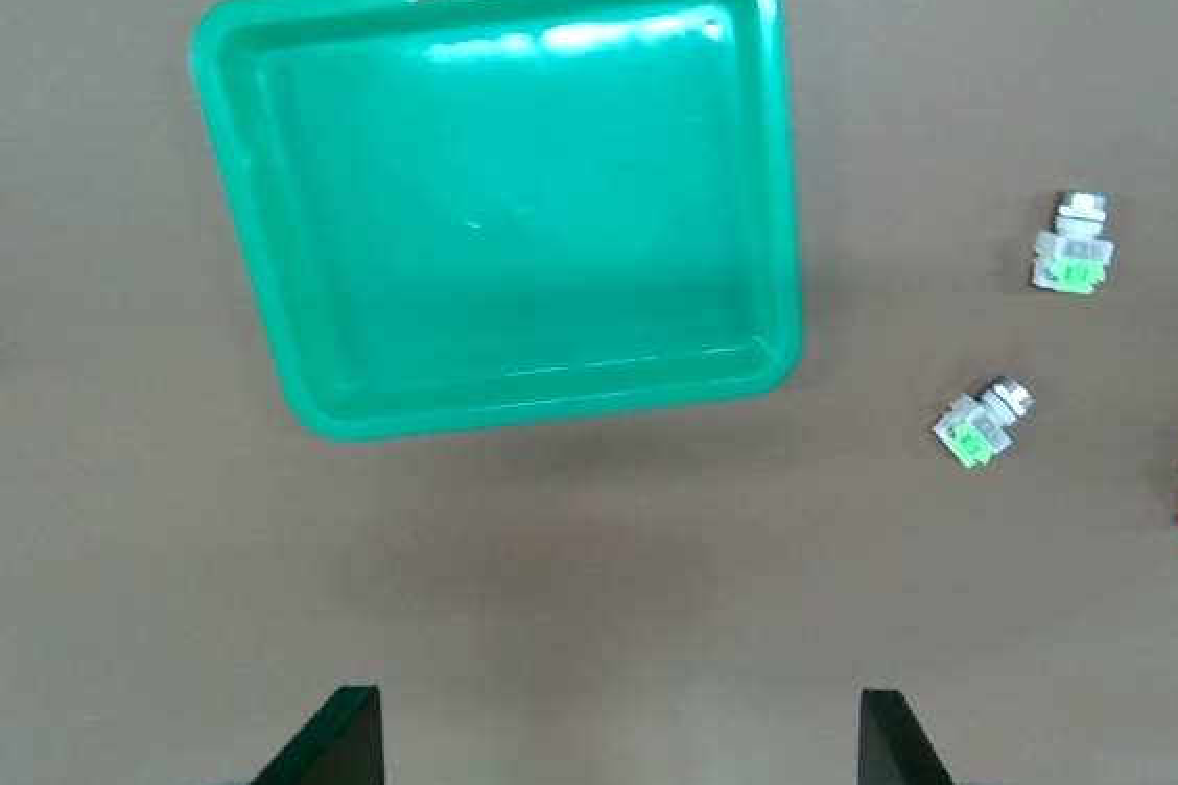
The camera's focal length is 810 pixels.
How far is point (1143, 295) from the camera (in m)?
0.548
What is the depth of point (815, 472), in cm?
58.0
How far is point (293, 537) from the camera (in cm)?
57.9
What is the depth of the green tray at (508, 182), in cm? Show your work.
Real size ~ 33.0 cm
Edges: (238, 225), (790, 163)
Size in pixels = sqrt((790 - 238)**2 + (225 - 163)**2) = 555 px
Distance from the camera = focal length * real size / size in pixels = 810 * 33.0 / 555 = 48.2 cm
